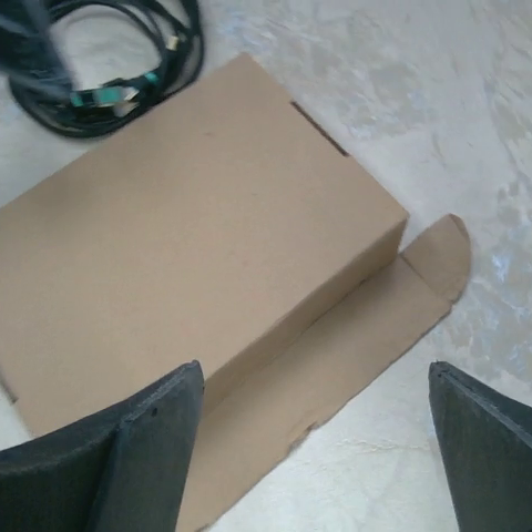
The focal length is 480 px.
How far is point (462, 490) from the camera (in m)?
0.116
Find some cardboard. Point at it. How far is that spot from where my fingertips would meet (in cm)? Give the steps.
Where the fingertips would meet: at (316, 358), depth: about 14.8 cm
Cardboard: at (201, 246), depth: about 30.8 cm
Forward = object depth - fingertip depth = 30.8 - 14.8 = 16.0 cm
Right of the fingertips: about -7.6 cm
Down from the fingertips: about -4.3 cm
Distance = sqrt(forward^2 + right^2 + down^2) = sqrt(16.0^2 + (-7.6)^2 + (-4.3)^2) = 18.2 cm
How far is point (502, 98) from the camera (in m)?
0.427
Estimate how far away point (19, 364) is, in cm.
28.2
